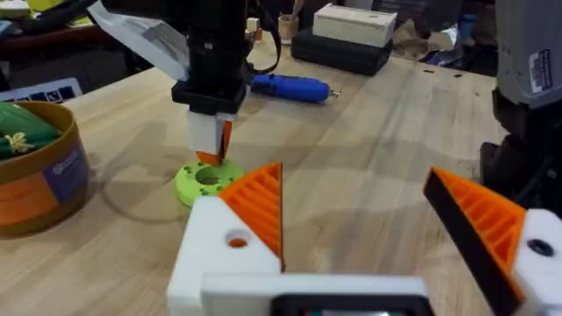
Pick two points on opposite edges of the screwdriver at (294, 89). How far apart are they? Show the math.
Physical size ≈ 4.4 cm
Edge pixels: (293, 99), (296, 76)
Apparent size = sqrt((296 - 293)^2 + (99 - 76)^2) = 23 px
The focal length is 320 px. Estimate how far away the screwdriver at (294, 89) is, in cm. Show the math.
Depth = focal length * physical size / apparent size = 320 * 4.4 / 23 = 61.2 cm
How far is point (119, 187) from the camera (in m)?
0.415
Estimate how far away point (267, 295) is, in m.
0.099
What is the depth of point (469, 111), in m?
0.654
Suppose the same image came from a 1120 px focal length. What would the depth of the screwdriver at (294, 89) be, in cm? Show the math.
Depth = focal length * physical size / apparent size = 1120 * 4.4 / 23 = 214.3 cm
